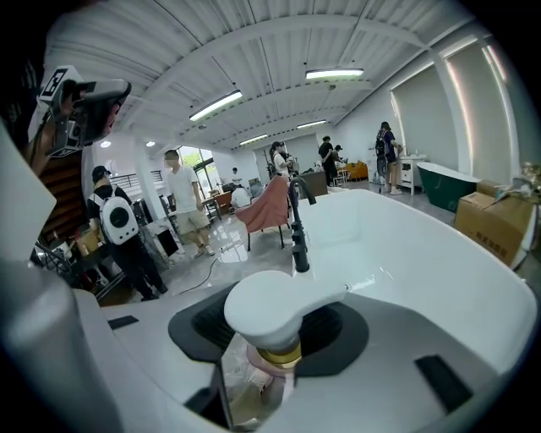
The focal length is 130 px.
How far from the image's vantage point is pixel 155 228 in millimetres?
1628

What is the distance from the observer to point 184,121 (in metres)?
2.353

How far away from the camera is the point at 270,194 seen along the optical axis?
1.390 metres

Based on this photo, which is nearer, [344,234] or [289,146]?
[344,234]

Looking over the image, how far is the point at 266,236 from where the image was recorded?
83.57 inches

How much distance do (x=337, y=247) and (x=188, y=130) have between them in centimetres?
444.0

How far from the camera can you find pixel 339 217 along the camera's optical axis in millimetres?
1201

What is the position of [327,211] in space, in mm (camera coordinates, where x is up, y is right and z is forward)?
(79, 593, 1203)

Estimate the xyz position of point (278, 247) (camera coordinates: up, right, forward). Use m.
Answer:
(-0.392, 0.141, 1.717)

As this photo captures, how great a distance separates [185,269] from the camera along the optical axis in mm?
1649

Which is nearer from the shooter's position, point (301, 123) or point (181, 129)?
point (181, 129)

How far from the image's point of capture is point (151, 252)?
5.420 feet

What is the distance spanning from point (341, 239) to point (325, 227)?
24.9cm

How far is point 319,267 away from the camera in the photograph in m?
1.032

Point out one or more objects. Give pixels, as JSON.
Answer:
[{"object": "bottle", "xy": [289, 357]}]

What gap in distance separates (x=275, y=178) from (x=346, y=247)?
1.029m

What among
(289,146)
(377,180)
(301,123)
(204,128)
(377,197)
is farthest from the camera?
(289,146)

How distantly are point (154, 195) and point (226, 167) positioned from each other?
3870 millimetres
